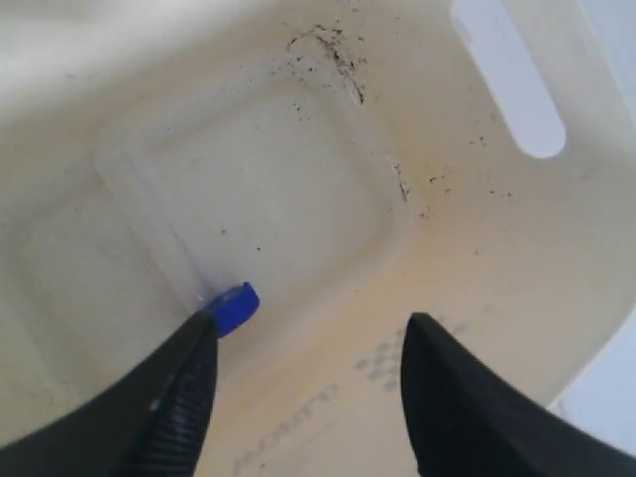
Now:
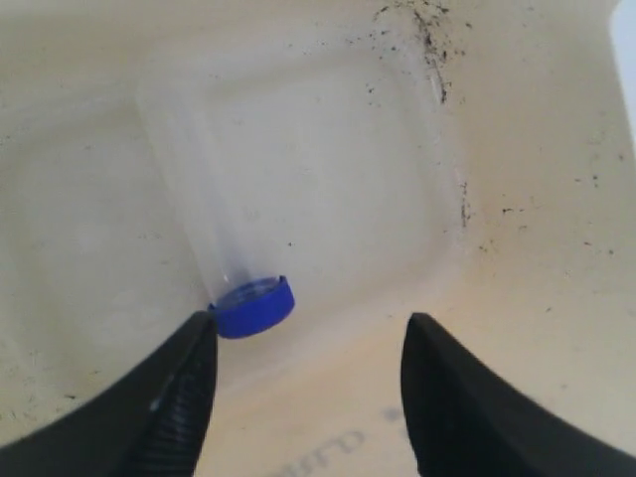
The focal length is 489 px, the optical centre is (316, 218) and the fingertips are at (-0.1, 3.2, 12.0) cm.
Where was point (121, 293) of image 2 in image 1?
[125, 322]
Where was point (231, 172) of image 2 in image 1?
[194, 203]
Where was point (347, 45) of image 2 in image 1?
[270, 76]
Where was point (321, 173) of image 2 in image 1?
[272, 185]
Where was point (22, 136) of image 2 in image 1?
[20, 213]
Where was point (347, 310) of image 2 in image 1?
[318, 294]
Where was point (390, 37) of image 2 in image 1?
[305, 61]
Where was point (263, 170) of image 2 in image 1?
[222, 195]
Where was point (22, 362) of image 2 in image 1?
[59, 391]
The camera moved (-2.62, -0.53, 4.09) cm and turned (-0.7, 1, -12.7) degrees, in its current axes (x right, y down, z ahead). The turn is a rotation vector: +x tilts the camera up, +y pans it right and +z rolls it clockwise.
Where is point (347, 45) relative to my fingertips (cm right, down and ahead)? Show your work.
Match in image 1: (270, 76)
Lens distortion: small
With the camera's turn undone = (270, 76) rotated by (0.7, -1, 12.7) degrees = (294, 62)
Disparity in x = 294 - 347 = -53 px
Pixels from centre = 294 - 316 = -22 px
Depth = (focal length * move right - pixels from centre * move ahead) / disparity = (489 * (-2.62) - (-22) * 4.09) / (-53) = (-1281.18 - (-89.98)) / (-53) = -1191.2 / (-53) = 22.5 cm
Right of the camera = (x - centre x) * depth / focal length = (347 - 316) * 22.5 / 489 = 1.4 cm
Down from the camera = (y - centre y) * depth / focal length = (45 - 218) * 22.5 / 489 = -8.0 cm
From the fingertips = (right, down, depth) - fingertips = (1.4, -8.0, 22.5) - (-0.1, 3.2, 12.0) = (1.5, -11.2, 10.5) cm
Between the fingers? no
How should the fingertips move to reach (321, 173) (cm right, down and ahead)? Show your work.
Match in image 1: (272, 185)
Lens distortion: small
With the camera's turn undone = (272, 185) rotated by (0.7, -1, 12.7) degrees = (272, 169)
Disparity in x = 272 - 321 = -49 px
Pixels from centre = 272 - 316 = -44 px
Depth = (focal length * move right - pixels from centre * move ahead) / disparity = (489 * (-2.62) - (-44) * 4.09) / (-49) = (-1281.18 - (-179.96)) / (-49) = -1101.22 / (-49) = 22.5 cm
Right of the camera = (x - centre x) * depth / focal length = (321 - 316) * 22.5 / 489 = 0.2 cm
Down from the camera = (y - centre y) * depth / focal length = (173 - 218) * 22.5 / 489 = -2.1 cm
From the fingertips = (right, down, depth) - fingertips = (0.2, -2.1, 22.5) - (-0.1, 3.2, 12.0) = (0.3, -5.3, 10.5) cm
Between the fingers? no
